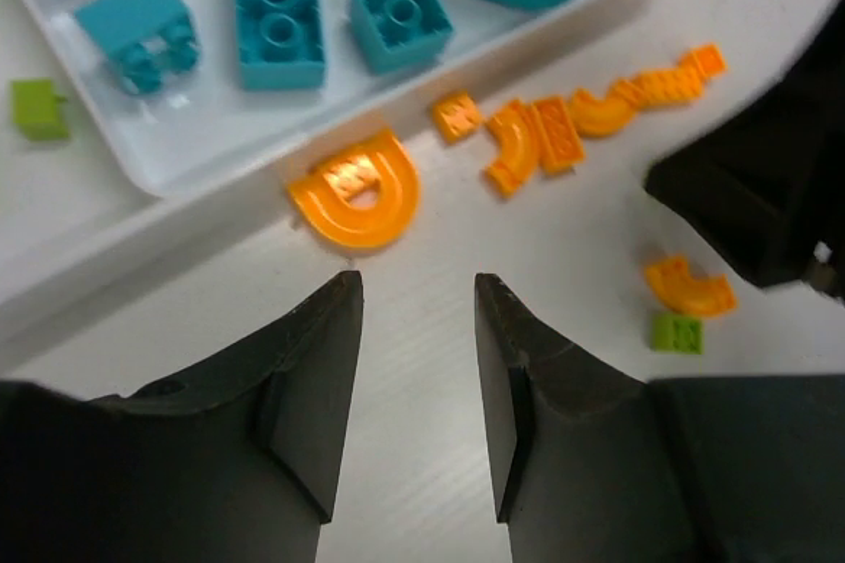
From this camera angle, which side of the black mass at [806, 201] should you search to find the orange arch at [355, 190]: left or right?
Answer:
Left.
In the camera's view, would moving the gripper a little to the left bring it sideways nearer to the black mass at [806, 201]?
Answer:
No.
